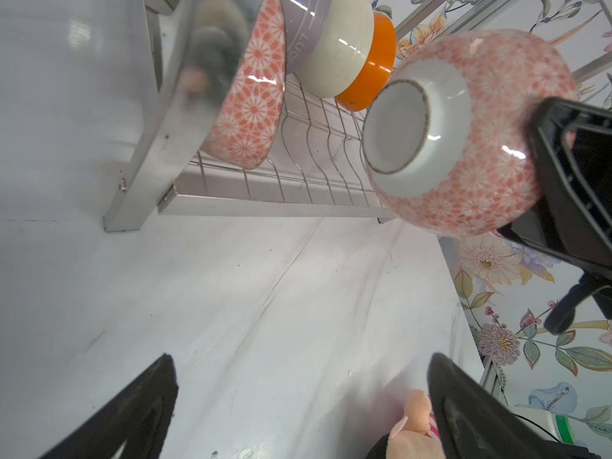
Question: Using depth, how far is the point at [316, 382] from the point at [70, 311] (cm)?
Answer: 20.4

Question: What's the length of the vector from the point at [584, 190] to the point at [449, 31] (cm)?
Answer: 73.0

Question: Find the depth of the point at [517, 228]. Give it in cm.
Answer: 16.0

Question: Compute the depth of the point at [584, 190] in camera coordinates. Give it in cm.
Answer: 11.7

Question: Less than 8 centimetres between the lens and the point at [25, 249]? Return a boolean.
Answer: false

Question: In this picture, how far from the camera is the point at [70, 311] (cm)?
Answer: 14.8

